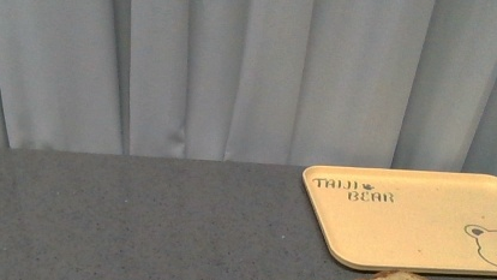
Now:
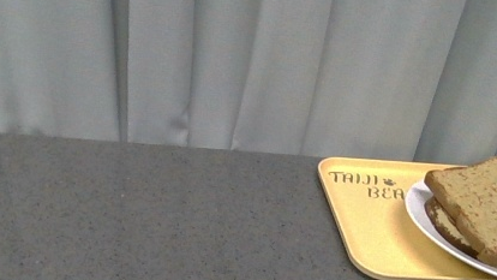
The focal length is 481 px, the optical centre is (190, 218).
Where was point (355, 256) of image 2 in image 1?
[335, 250]
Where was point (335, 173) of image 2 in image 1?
[319, 180]
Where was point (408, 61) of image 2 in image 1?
[381, 78]
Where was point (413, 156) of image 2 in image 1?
[391, 163]
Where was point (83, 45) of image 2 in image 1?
[90, 68]
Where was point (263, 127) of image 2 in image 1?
[253, 140]
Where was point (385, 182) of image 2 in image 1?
[364, 186]
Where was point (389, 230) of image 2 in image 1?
[366, 227]
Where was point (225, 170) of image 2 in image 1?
[218, 178]
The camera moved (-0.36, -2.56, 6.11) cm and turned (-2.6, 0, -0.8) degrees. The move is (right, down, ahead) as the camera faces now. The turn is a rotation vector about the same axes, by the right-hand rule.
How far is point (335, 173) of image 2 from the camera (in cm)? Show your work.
Same point in image 1: (319, 180)
Lens distortion: small
Without the rotation = (319, 180) rotated by (2.6, 0, 0.8) degrees = (320, 160)
Parallax in x = 320 - 335 = -15 px
Pixels from centre = 320 - 190 = 130 px
Depth = (focal length * move right - pixels from centre * move ahead) / parallax = (481 * (-0.36) - 130 * 6.11) / (-15) = (-173.16 - 794.3) / (-15) = -967.46 / (-15) = 64.5 cm
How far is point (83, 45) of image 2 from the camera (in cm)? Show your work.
Same point in image 1: (90, 68)
Lens distortion: small
Without the rotation = (90, 68) rotated by (2.6, 0, 0.8) degrees = (91, 42)
Parallax in x = 91 - 83 = 8 px, too small to triangulate
Depth ~ 59.1 cm
